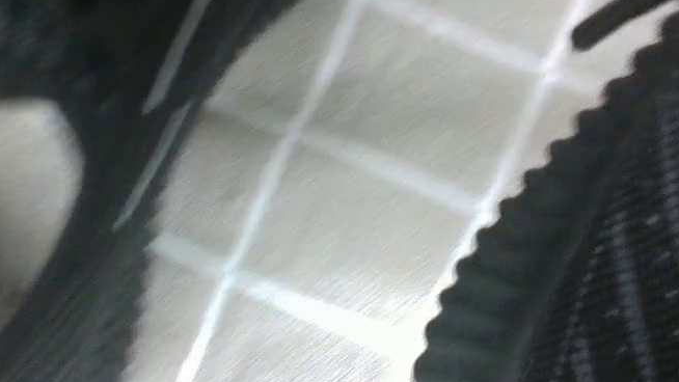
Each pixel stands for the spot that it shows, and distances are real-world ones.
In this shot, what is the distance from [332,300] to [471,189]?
42 mm

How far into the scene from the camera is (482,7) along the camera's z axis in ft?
0.740

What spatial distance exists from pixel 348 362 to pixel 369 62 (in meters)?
0.071

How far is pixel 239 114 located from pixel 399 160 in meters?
0.039

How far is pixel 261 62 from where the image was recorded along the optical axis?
0.224m

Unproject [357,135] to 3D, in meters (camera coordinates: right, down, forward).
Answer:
(0.004, -0.013, 0.223)

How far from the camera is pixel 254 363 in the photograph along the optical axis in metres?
0.219

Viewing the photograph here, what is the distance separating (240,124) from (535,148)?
6.9 cm

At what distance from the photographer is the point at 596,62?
0.225 meters

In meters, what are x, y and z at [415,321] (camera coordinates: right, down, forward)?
(0.018, 0.031, 0.220)

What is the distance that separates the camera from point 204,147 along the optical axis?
222 millimetres

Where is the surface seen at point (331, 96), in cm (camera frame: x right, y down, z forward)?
(-0.2, -2.2, 22.4)

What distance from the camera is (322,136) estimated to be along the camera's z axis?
0.223 metres

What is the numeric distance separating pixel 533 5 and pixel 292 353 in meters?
0.099

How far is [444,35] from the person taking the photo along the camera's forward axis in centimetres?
22.5

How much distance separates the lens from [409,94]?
0.734ft

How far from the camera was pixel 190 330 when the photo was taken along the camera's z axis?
220 millimetres
